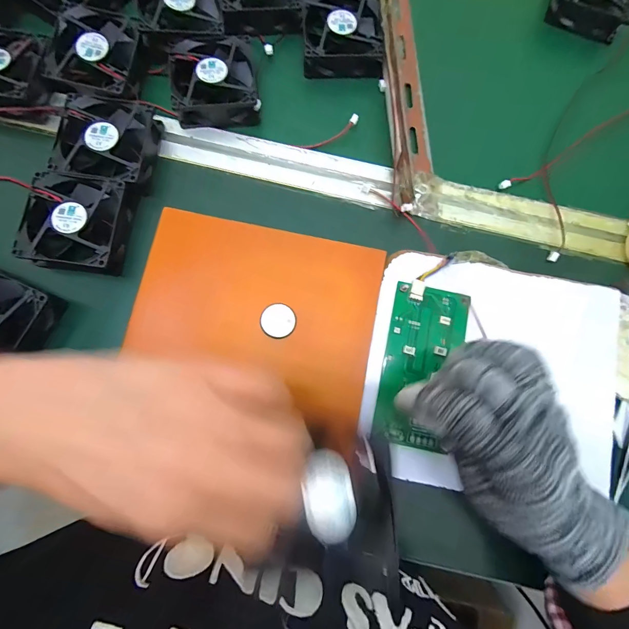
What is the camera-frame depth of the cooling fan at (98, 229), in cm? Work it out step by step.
Edge pixels: (23, 212), (129, 236)
Real span across the view ≈ 9.7 cm
Span in the image = √((129 − 23)² + (236 − 212)²) = 109 px
Focal length ≈ 330 px
Distance from the camera = focal length × real span ÷ span in the image = 330 × 9.7 ÷ 109 = 29.4 cm
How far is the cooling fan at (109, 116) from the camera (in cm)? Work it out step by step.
Edge pixels: (57, 129), (158, 150)
Real span across the view ≈ 9.6 cm
Span in the image = √((158 − 57)² + (150 − 129)²) = 103 px
Distance from the camera = focal length × real span ÷ span in the image = 330 × 9.6 ÷ 103 = 30.8 cm
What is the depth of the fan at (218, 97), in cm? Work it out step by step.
Edge pixels: (170, 83), (257, 83)
Real span across the view ≈ 8.6 cm
Span in the image = 257 − 170 = 87 px
Distance from the camera = focal length × real span ÷ span in the image = 330 × 8.6 ÷ 87 = 32.6 cm
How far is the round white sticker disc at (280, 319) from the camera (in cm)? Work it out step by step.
Edge pixels: (259, 321), (296, 321)
Real span across the view ≈ 3.2 cm
Span in the image = 296 − 259 = 37 px
Distance from the camera = focal length × real span ÷ span in the image = 330 × 3.2 ÷ 37 = 28.5 cm
